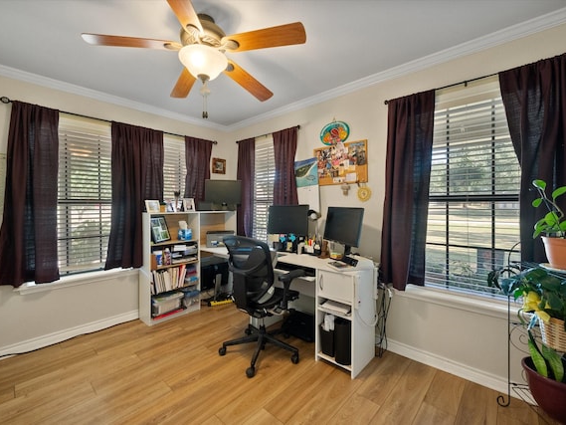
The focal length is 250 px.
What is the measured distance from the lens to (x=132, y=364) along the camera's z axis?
2093 millimetres

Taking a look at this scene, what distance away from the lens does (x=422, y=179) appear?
220 centimetres

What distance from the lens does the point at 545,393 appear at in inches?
55.6

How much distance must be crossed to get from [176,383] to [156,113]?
9.81 ft

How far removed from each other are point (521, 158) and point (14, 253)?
4.17 metres

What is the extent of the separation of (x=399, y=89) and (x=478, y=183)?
1.09 meters

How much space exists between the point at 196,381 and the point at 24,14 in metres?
2.83

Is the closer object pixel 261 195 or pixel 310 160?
pixel 310 160

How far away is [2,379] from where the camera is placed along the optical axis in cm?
186

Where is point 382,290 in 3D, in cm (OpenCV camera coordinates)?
(94, 74, 243)

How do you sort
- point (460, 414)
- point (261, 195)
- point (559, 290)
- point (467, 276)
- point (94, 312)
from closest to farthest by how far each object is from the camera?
1. point (559, 290)
2. point (460, 414)
3. point (467, 276)
4. point (94, 312)
5. point (261, 195)

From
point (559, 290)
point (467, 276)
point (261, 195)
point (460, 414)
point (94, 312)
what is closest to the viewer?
point (559, 290)

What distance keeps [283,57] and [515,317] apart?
2653 mm

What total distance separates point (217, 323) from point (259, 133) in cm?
255

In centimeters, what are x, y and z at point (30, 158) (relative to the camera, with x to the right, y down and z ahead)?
(-239, -51, 226)

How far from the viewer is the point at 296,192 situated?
309 centimetres

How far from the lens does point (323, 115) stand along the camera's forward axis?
2875mm

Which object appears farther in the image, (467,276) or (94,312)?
(94,312)

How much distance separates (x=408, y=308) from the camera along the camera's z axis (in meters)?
2.30

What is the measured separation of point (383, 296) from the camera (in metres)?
2.43

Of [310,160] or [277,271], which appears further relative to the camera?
[310,160]

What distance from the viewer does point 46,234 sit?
2.31 meters

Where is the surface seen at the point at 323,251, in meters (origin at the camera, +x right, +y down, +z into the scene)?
(0.40, 0.39, 2.52)
